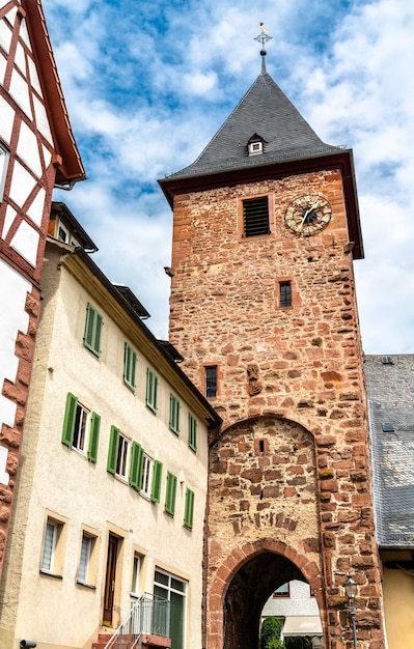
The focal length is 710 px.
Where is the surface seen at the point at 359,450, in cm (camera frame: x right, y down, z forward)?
(342, 282, 1598)

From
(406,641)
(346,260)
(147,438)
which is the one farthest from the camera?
(346,260)

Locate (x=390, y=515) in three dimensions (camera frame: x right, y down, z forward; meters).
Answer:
(4.34, 4.52, 16.86)

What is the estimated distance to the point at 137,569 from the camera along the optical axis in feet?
39.3

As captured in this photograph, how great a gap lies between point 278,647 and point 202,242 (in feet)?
69.3

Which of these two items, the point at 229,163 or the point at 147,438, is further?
the point at 229,163

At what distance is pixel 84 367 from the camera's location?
421 inches

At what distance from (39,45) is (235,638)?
13.8 m

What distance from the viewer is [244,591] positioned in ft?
59.4

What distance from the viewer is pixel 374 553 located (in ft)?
48.9

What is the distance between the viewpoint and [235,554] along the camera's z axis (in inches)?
627

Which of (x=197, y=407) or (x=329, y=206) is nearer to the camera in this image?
(x=197, y=407)

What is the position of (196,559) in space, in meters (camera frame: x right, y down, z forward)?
(-0.22, 5.00, 15.18)

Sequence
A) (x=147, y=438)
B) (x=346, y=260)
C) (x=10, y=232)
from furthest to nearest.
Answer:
1. (x=346, y=260)
2. (x=147, y=438)
3. (x=10, y=232)

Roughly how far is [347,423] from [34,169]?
956 cm

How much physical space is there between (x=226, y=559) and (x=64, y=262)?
8659mm

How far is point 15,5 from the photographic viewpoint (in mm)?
10070

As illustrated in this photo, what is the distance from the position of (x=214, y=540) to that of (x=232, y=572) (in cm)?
81

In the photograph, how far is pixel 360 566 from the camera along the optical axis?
48.6 feet

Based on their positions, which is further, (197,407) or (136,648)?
(197,407)

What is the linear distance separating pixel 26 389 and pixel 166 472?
532 centimetres

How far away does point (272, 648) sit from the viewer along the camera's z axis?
31.9 m

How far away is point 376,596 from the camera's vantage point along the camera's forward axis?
14461 mm
